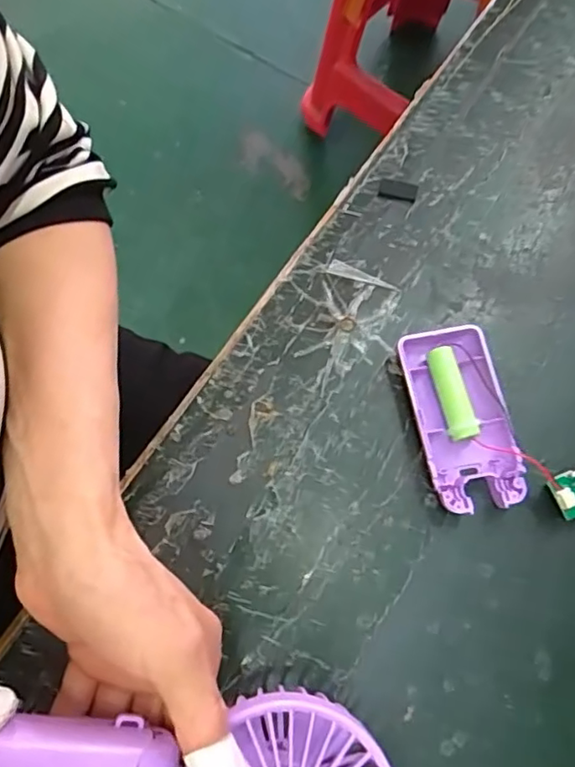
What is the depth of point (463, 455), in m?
0.286
